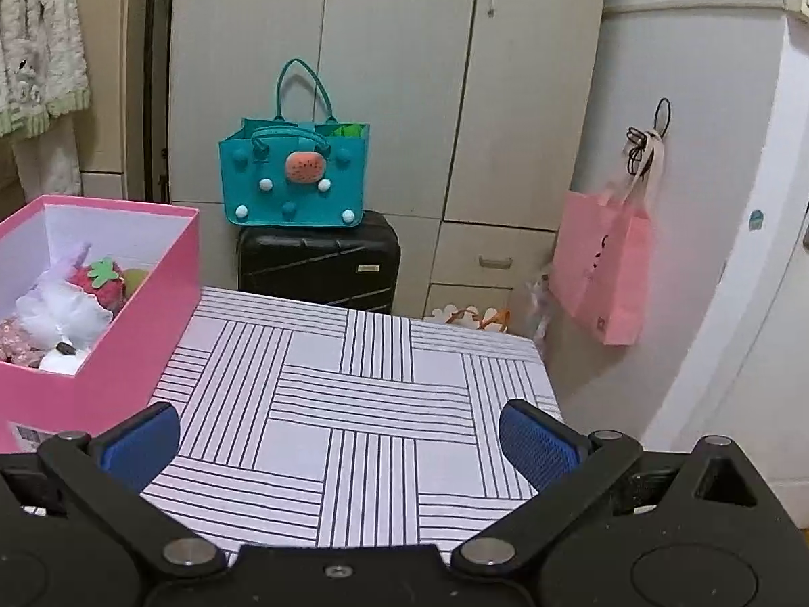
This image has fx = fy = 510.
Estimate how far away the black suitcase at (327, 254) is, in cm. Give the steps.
Physical size ≈ 34.9 cm
Endpoints: (237, 243), (398, 264)
Size in pixels = √((398 - 237)² + (264 - 243)²) = 162 px
Distance = focal length × physical size / size in pixels = 510 × 34.9 / 162 = 109.9 cm
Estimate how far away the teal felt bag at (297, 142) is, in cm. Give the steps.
Physical size ≈ 29.3 cm
Endpoints: (222, 141), (367, 144)
Size in pixels = √((367 - 222)² + (144 - 141)²) = 145 px
Distance = focal length × physical size / size in pixels = 510 × 29.3 / 145 = 103.1 cm
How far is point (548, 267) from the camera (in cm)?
130.0
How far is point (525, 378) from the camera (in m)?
0.497
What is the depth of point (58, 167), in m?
1.188
